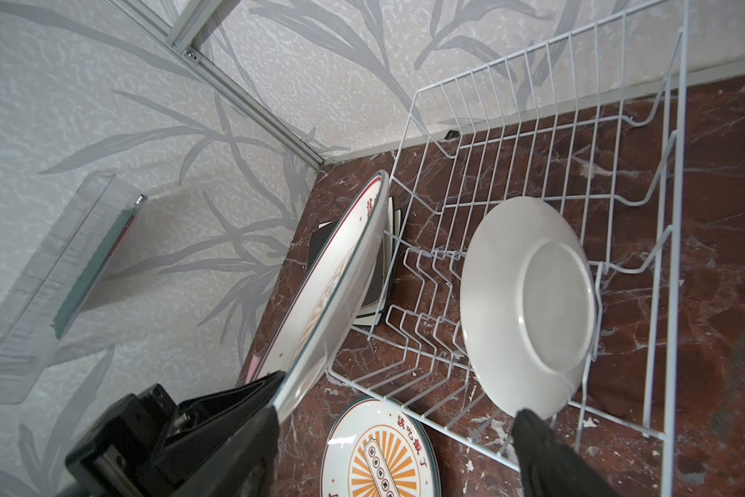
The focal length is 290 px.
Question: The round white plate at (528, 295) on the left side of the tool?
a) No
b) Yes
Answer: a

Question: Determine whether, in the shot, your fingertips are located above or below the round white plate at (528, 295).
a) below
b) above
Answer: a

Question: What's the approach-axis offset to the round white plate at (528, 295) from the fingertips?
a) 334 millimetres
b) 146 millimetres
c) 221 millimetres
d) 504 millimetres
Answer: b

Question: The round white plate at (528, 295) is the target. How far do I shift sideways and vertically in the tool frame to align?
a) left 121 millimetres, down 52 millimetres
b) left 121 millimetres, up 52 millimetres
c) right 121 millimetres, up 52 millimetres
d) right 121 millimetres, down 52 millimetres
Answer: d

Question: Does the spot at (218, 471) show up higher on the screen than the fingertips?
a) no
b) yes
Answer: a

